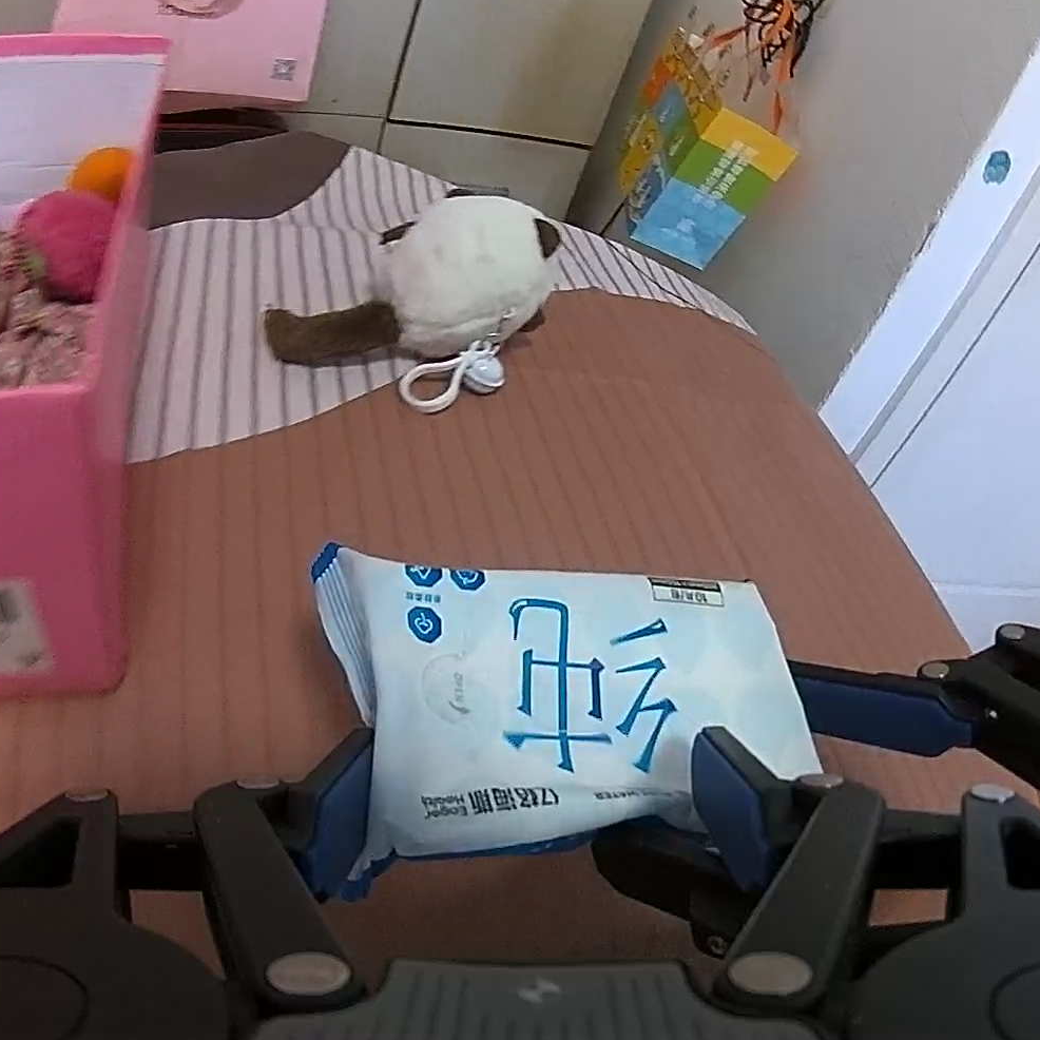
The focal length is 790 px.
Is the white plush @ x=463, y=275 less broad than 15 cm?
Yes
depth relative to the camera, the striped cloth @ x=211, y=385 vs the pink box @ x=6, y=514: farther or closer?
Farther
The striped cloth @ x=211, y=385 stays put; if you carried the white plush there, would you move it right or left across the image?
Left
If the robot picked up the pink box @ x=6, y=514 and carried it to the white plush, would that object end up farther from the camera or closer to it than where it started?
Farther
Determine whether the white plush is down or up from the pink box @ x=6, y=514 in the image.
Up
Which side of the pink box @ x=6, y=514 is the white plush on in the image, left or right?
Right
